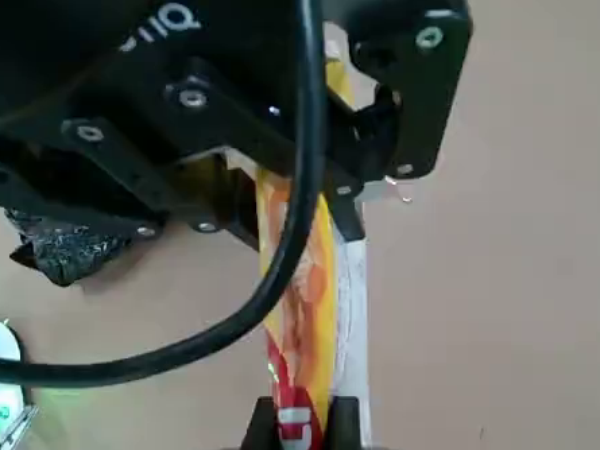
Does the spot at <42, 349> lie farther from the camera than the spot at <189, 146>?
yes
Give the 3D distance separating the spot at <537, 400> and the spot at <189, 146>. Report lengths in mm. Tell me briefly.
Roughly 492 mm in a straight line.
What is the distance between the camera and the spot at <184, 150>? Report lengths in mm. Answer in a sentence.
It's about 124 mm away.
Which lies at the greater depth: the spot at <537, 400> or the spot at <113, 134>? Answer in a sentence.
That would be the spot at <537, 400>.
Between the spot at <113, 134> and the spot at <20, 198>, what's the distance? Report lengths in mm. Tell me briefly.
Best guess: 35 mm.
